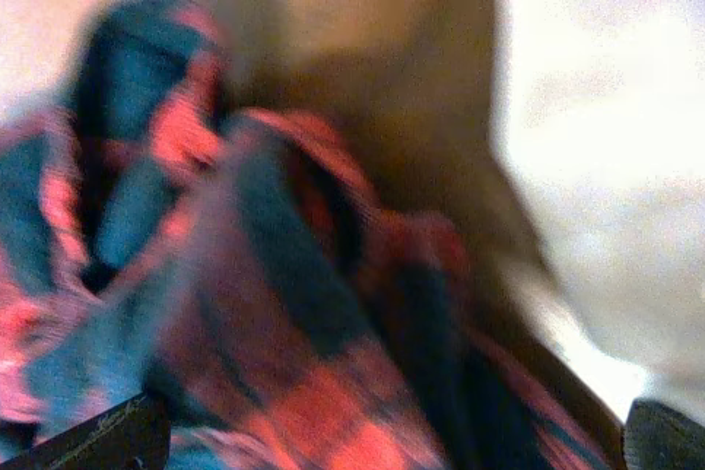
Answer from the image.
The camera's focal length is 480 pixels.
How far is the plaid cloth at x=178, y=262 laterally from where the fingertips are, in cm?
4.2 centimetres to the left

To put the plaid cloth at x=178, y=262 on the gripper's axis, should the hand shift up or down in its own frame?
up

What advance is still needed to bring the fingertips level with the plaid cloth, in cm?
1.0 centimetres

